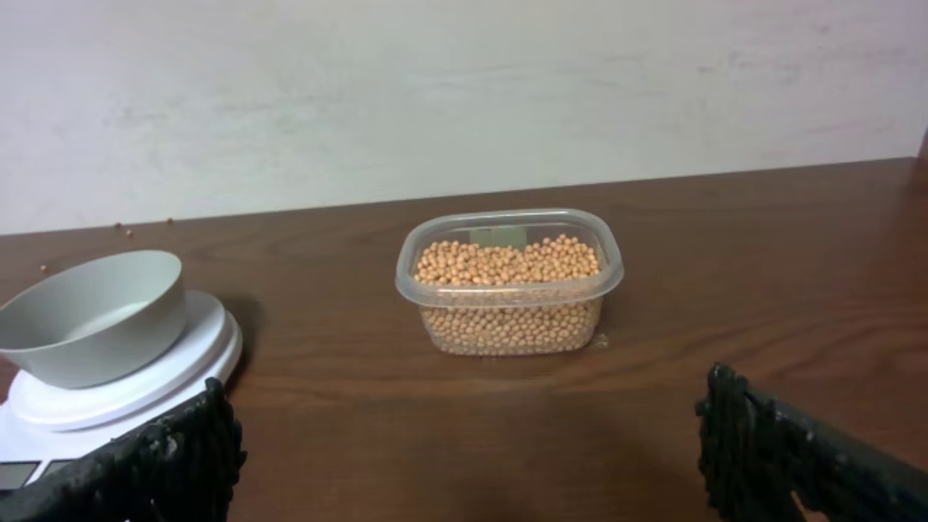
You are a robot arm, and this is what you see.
Which direction, right or left, would you tug the bowl at pixel (84, 347) to get it nearer the middle of the image? right
Reading the photo right to left like a line of Arabic text, do you come to the bowl at pixel (84, 347) after or before the photo's centre? after
